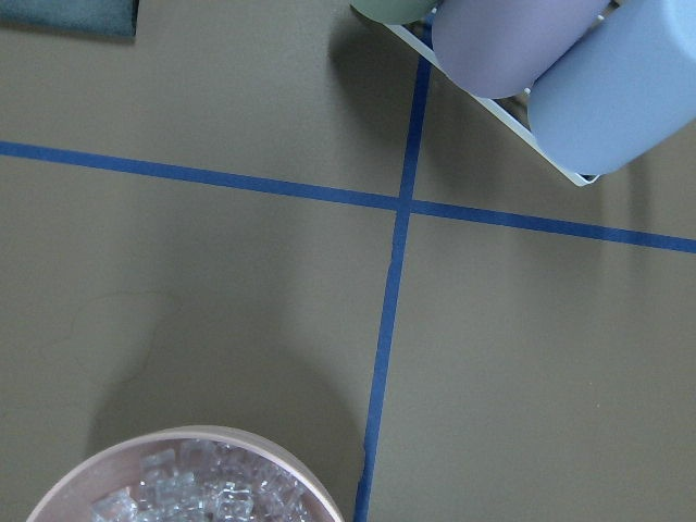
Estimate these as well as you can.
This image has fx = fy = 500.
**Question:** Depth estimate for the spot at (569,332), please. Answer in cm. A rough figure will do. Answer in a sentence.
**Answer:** The camera's distance to the spot at (569,332) comes out to 38 centimeters.

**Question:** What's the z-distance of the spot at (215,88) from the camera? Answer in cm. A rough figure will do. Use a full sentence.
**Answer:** The camera is separated from the spot at (215,88) by 37 centimeters.

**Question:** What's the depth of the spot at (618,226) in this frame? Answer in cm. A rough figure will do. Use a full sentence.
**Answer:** In this image, the depth of the spot at (618,226) is roughly 38 centimeters.

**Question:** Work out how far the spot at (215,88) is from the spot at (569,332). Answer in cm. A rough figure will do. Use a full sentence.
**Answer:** A string stretched from the spot at (215,88) to the spot at (569,332) would measure 32 centimeters.

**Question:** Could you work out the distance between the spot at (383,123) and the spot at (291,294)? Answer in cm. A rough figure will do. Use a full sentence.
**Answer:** A straight line from the spot at (383,123) to the spot at (291,294) would be 14 centimeters long.

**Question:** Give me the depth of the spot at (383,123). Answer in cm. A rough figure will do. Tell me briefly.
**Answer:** The depth at the spot at (383,123) is 38 centimeters.

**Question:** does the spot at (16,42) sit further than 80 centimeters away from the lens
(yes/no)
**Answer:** no

